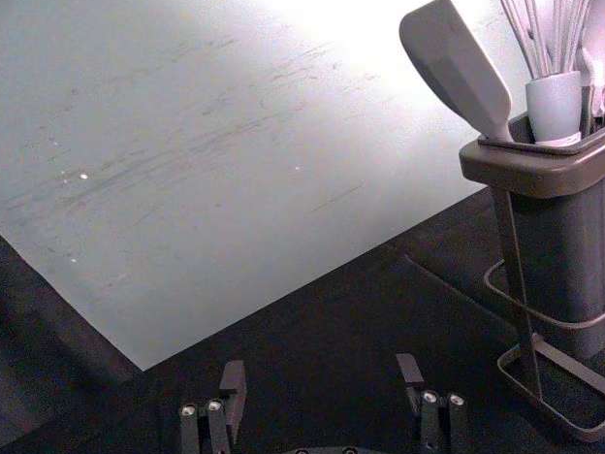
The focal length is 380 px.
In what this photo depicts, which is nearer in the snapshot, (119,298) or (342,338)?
(342,338)

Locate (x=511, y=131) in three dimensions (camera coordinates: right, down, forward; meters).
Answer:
(0.117, -0.053, 0.210)

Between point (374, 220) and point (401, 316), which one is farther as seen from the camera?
point (374, 220)

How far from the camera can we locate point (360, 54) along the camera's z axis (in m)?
0.697

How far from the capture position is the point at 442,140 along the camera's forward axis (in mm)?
809

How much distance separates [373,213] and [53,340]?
2.004 ft

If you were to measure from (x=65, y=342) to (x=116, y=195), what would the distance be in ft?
0.798

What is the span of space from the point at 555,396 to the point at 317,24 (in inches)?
25.01

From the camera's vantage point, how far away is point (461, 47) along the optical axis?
186mm

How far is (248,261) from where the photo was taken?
0.757 metres

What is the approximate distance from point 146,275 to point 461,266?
55.6 cm

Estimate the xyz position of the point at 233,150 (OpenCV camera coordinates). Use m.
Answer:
(-0.124, -0.136, 0.681)

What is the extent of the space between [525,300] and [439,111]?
65.2 centimetres

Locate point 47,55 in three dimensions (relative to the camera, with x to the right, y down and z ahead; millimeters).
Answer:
(-376, -252, 555)

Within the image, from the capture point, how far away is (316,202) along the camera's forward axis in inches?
30.05

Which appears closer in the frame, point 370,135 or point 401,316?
point 401,316

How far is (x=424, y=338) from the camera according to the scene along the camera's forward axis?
31.9cm

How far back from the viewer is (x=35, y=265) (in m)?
0.643

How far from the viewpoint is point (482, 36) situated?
0.769 metres

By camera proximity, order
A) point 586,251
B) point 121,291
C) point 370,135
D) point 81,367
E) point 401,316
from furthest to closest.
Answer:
point 370,135 → point 121,291 → point 81,367 → point 401,316 → point 586,251

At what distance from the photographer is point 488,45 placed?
2.554ft

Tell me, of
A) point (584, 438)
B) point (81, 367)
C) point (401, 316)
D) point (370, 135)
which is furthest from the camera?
point (370, 135)

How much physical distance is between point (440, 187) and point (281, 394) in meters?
0.659
